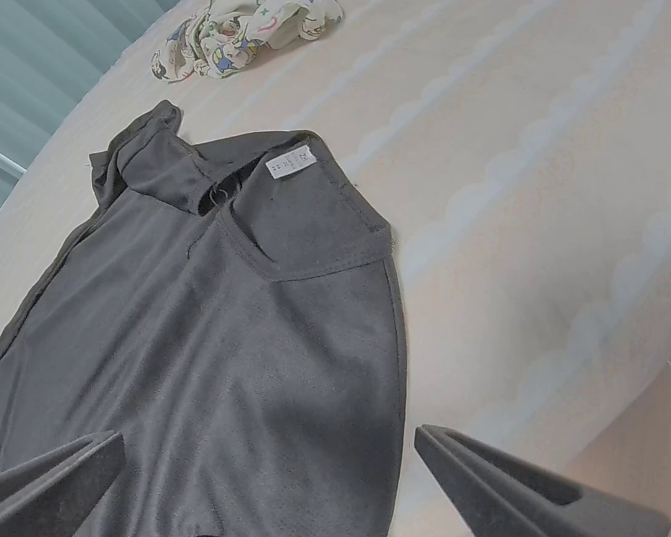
Measured from the camera, the point at (16, 104) is 0.893 m away.
The image puts the point at (413, 290) at a depth of 0.149 m.
Seen from the camera, the point at (357, 270) lies at a depth of 0.158 m.
